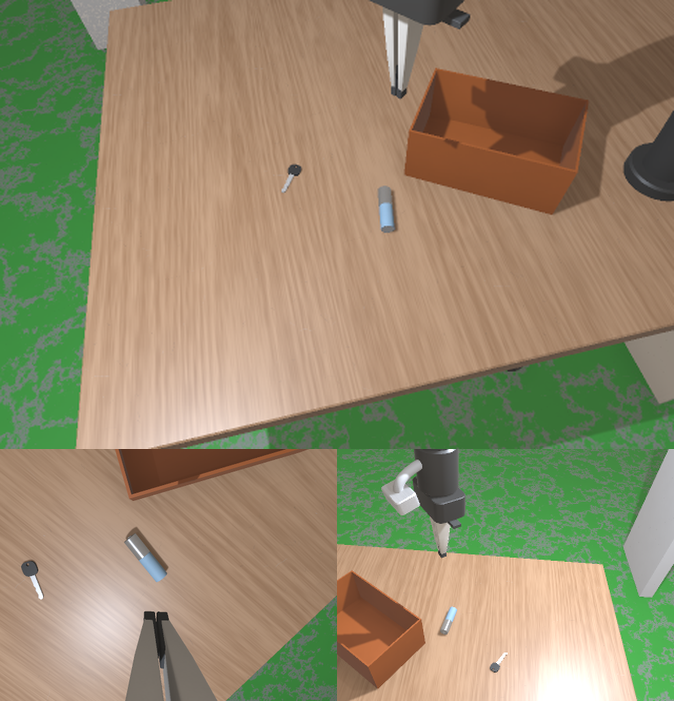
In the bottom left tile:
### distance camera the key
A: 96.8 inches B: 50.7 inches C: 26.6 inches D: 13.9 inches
D

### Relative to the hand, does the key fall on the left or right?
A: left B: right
A

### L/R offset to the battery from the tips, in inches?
0.1 inches to the left

